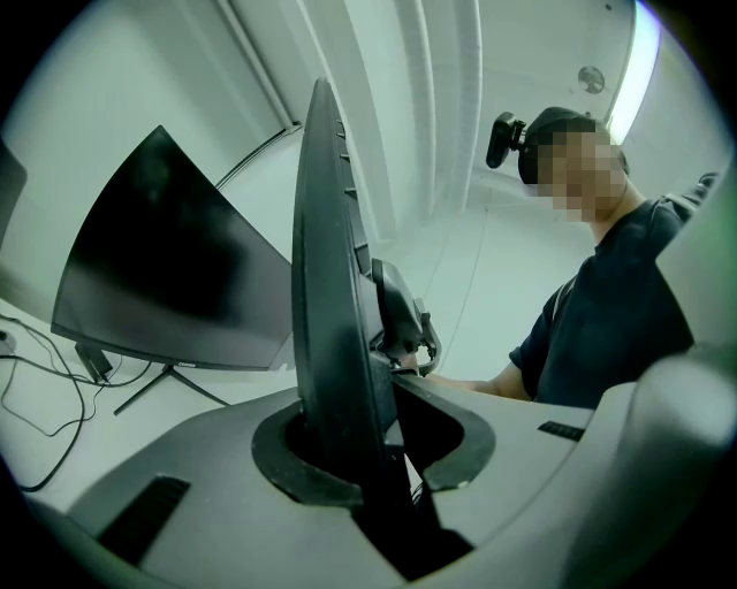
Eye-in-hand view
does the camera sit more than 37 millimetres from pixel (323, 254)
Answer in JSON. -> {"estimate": true}
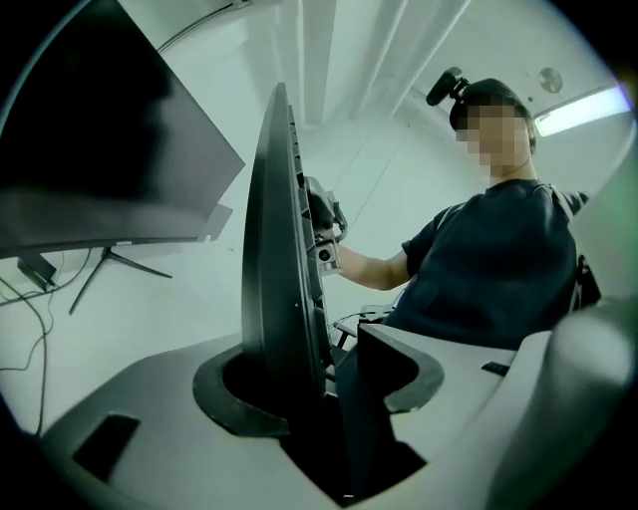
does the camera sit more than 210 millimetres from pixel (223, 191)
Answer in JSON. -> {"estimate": true}
